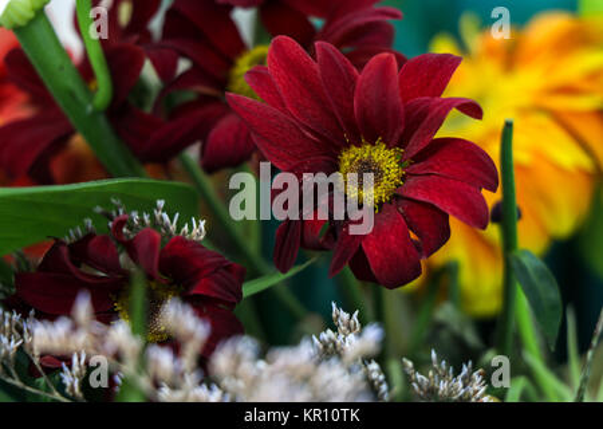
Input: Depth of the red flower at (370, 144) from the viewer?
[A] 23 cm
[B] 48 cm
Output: A
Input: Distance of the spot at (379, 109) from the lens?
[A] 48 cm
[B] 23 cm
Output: B
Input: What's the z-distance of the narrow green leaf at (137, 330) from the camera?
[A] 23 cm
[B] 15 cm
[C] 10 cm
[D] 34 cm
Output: A
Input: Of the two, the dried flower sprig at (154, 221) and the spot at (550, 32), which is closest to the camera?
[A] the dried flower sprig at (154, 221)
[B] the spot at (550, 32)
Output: A
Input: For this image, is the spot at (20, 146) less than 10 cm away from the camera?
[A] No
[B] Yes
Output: A
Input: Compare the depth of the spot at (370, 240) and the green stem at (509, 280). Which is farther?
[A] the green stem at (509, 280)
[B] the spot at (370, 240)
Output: A
